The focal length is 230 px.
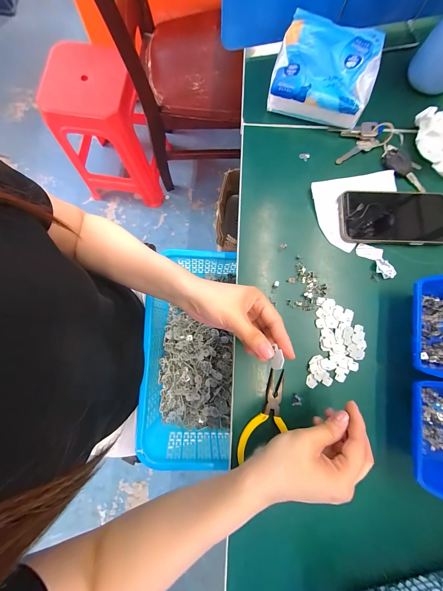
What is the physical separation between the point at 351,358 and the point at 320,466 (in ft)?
0.493

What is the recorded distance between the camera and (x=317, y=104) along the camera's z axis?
34.2 cm

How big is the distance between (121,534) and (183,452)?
5.24 inches

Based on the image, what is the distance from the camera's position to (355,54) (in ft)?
1.007

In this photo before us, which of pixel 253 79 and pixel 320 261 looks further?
pixel 253 79

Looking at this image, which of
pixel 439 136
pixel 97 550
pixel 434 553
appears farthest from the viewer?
pixel 439 136

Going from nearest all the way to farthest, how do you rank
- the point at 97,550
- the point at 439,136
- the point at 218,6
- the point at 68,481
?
the point at 68,481, the point at 97,550, the point at 439,136, the point at 218,6

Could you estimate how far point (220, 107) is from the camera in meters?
0.704

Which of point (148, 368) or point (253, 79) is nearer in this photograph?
point (148, 368)

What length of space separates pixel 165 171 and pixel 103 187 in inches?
11.46

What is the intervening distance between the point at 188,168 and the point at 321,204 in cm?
94.5

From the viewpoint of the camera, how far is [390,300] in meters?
0.336

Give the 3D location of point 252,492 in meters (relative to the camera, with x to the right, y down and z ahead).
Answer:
(0.030, 0.198, 0.233)

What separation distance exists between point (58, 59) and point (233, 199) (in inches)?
27.76

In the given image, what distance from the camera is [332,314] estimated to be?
0.325 m

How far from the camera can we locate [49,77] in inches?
26.76

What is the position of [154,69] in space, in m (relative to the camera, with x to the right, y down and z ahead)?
(-0.241, -0.813, 0.797)

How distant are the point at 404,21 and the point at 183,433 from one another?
82.5 cm

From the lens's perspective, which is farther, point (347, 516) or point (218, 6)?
point (218, 6)

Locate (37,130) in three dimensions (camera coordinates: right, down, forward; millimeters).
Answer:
(-1080, -966, 1276)

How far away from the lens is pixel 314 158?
1.201 ft

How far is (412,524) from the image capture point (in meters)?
0.306

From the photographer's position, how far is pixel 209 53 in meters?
0.746
